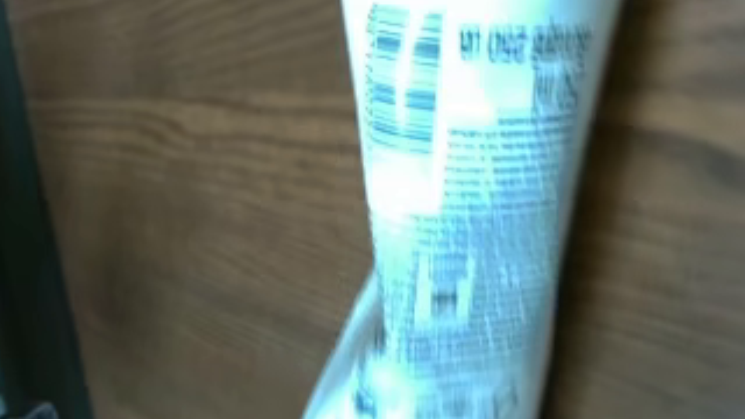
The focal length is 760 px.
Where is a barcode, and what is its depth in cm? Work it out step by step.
Location: (401, 82)
Opposite edges: (399, 149), (405, 10)
Size in the image = √((405 - 399)² + (149 - 10)²) = 139 px
Actual size ≈ 2.1 cm
Depth = focal length · actual size / size in the image = 760 · 2.1 / 139 = 11.5 cm
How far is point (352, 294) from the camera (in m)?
0.218
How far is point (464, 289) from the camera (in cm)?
12.1
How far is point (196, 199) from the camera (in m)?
0.280
